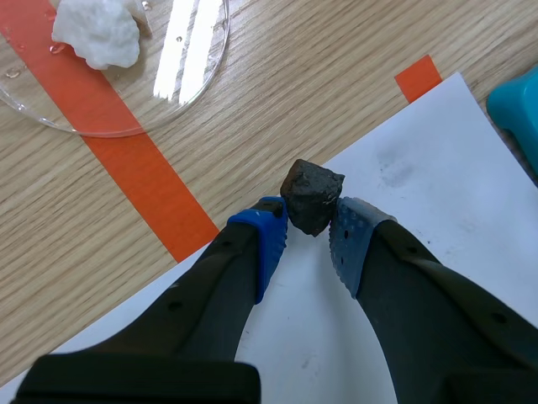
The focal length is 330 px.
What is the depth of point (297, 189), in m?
0.13
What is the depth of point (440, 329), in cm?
8.3
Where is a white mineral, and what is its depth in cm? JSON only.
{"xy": [97, 32], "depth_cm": 10.8}
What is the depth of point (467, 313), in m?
0.07
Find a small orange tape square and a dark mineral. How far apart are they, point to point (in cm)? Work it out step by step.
Small orange tape square: pixel (418, 77), depth ≈ 14.0 cm
Dark mineral: pixel (311, 196), depth ≈ 13.2 cm
Offset in the image plane ≈ 6.9 cm
Depth offset = 14.0 - 13.2 = 0.8 cm
Total distance = sqrt(offset in the image plane^2 + depth offset^2) = sqrt(6.9^2 + 0.8^2) = 6.9 cm
